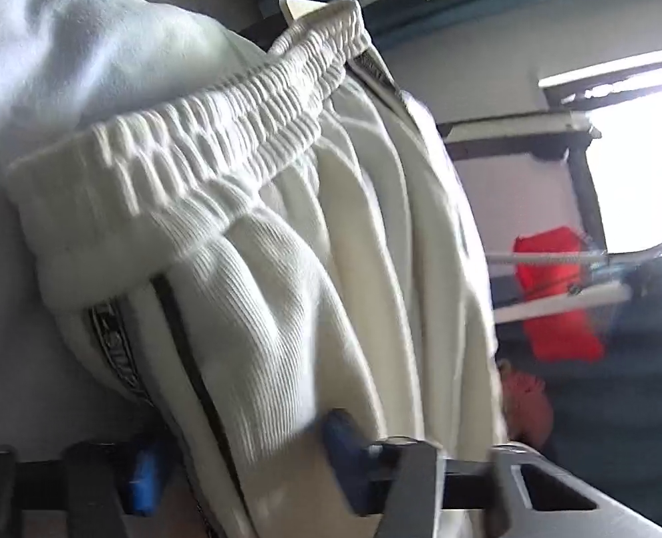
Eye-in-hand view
1. Let me know the depth of point <603, 397>. A rough figure will do.
5 ft, roughly.
2. Point <615, 365> vs point <455, 99>, which is nearer the lens?
Closer: point <615, 365>
3. Is point <609, 162> less than 3 ft from the camera? (Y/N)
N.
4. Please report the distance between the lens and point <524, 57>. A rough figure will do.
Somewhere near 6 ft.
5. In three-dimensional space, how far apart are point <524, 57> and point <615, 365>? A rough figure will do.
It comes to 4 ft.
